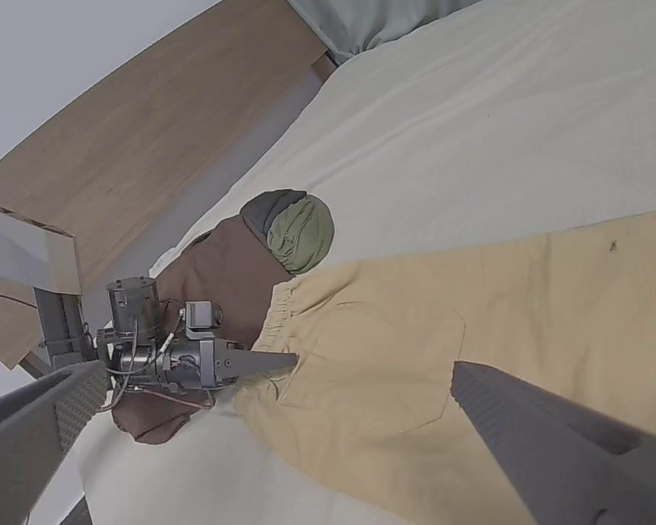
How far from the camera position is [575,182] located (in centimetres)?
33.5

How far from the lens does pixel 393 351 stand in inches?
13.18

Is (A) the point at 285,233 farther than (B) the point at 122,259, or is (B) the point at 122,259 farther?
(B) the point at 122,259

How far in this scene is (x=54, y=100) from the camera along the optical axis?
0.801 meters

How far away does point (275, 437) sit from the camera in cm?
32.1

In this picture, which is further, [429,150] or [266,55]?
[266,55]

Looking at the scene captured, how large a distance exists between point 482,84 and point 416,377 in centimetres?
51.2

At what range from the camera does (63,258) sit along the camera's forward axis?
0.323 m

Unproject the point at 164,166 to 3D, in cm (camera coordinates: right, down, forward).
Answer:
(-46.0, -26.0, 96.4)

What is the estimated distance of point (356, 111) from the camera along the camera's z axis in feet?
2.809

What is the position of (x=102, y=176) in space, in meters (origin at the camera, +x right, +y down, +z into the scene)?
(-0.593, -0.209, 0.859)

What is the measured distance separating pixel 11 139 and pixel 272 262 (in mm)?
832

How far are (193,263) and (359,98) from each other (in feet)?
2.040

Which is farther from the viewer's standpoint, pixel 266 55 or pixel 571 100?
pixel 266 55

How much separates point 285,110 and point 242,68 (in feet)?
0.702

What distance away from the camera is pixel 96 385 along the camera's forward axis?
0.092 metres

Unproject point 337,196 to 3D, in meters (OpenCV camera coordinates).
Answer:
(0.016, -0.111, 0.628)

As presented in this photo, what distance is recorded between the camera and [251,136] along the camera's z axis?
1.150 metres

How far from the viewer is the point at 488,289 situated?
1.029 ft

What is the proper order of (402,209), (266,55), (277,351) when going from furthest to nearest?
(266,55) → (402,209) → (277,351)

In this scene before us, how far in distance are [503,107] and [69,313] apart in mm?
622

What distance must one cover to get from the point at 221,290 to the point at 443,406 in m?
0.373

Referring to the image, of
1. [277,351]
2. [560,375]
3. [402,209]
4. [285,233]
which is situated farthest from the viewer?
[285,233]
